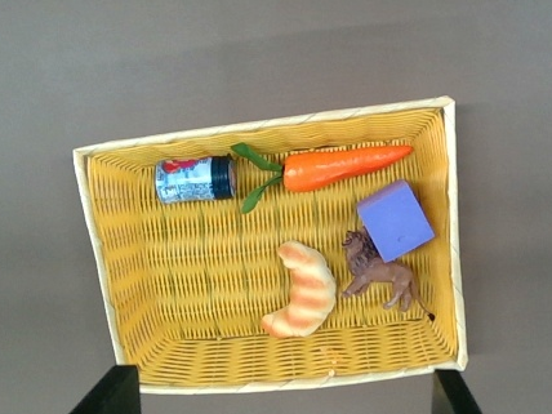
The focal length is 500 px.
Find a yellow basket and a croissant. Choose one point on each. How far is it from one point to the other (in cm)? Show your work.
Yellow basket: pixel (190, 272), depth ≈ 59.4 cm
Croissant: pixel (311, 305), depth ≈ 55.8 cm
Gap in the image plane ≈ 14.8 cm
Depth gap = 59.4 - 55.8 = 3.6 cm
Total distance = √(gap in the image plane² + depth gap²) = √(14.8² + 3.6²) = 15.2 cm
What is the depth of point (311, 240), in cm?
58.2
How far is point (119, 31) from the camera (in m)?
0.555
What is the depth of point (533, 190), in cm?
56.7
